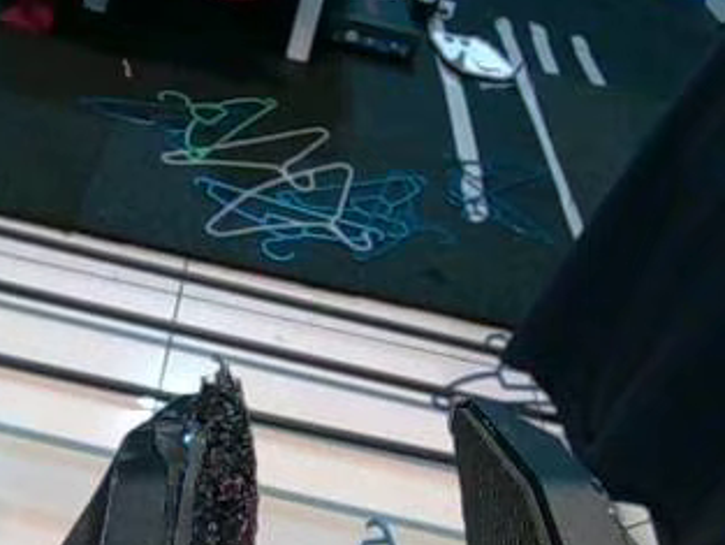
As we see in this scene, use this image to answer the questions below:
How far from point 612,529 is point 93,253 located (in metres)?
1.12

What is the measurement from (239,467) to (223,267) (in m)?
1.28

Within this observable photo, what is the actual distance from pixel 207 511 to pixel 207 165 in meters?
1.49

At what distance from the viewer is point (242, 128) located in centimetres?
167.4

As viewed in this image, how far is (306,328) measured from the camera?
1.31 metres

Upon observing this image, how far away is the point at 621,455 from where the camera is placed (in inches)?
37.02

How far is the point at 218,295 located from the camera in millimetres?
1310

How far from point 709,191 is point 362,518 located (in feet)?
1.63

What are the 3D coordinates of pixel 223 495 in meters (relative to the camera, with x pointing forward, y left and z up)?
(0.085, 0.013, -0.020)

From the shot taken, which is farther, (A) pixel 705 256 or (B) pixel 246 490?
(A) pixel 705 256

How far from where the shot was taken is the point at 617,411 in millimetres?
933

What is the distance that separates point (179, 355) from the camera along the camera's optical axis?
118.6cm

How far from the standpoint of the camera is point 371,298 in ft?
4.62

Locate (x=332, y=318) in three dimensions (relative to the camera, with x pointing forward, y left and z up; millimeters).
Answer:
(1347, 45, -67)

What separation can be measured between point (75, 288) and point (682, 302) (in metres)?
0.75

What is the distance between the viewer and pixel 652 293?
903mm

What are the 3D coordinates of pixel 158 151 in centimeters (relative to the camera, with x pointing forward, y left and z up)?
(153.7, 33.6, 19.7)

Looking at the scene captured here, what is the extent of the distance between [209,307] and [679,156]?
2.128ft

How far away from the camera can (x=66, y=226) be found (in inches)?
51.85
